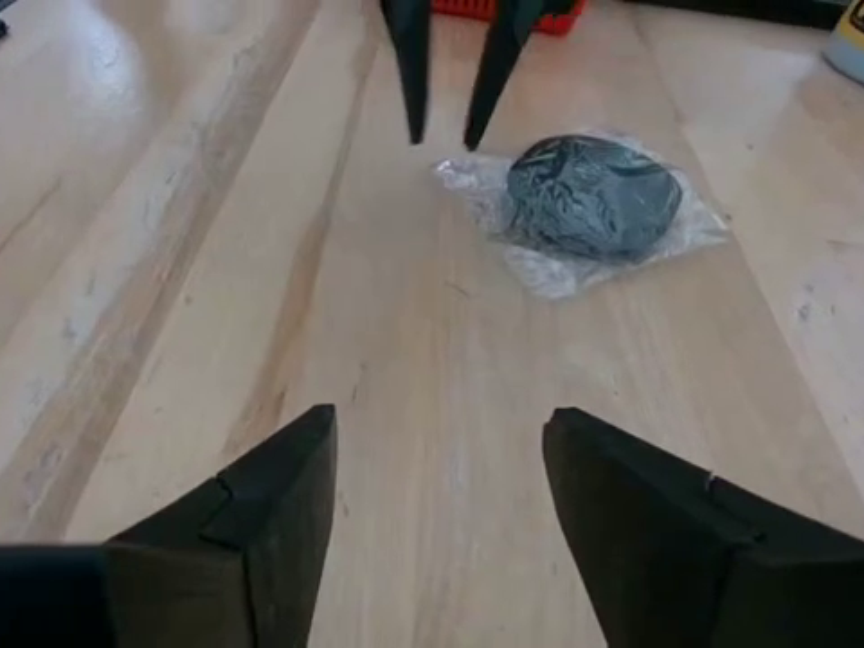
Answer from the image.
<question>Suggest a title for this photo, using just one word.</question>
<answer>Workbench</answer>
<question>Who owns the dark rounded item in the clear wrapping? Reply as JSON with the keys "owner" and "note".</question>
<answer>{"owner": null, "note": "The photo doesn't show who owns it."}</answer>
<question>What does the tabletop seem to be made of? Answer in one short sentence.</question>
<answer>It seems to be made of wood.</answer>
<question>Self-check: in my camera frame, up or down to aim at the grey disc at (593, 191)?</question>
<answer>up</answer>
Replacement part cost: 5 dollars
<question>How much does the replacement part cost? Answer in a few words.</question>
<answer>5 dollars</answer>
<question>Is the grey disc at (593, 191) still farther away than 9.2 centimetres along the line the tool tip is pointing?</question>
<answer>yes</answer>
